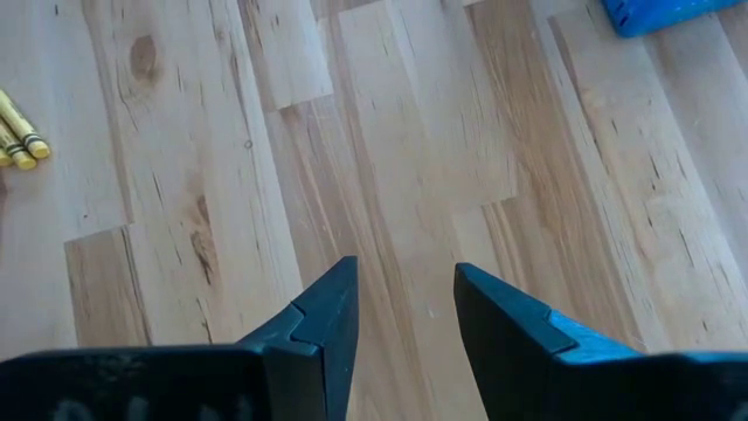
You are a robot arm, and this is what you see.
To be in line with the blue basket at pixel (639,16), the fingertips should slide twelve centimetres to the right.
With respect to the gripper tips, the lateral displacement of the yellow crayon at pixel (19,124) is twenty-three centimetres to the left.
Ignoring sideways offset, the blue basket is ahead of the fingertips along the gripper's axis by twelve centimetres.
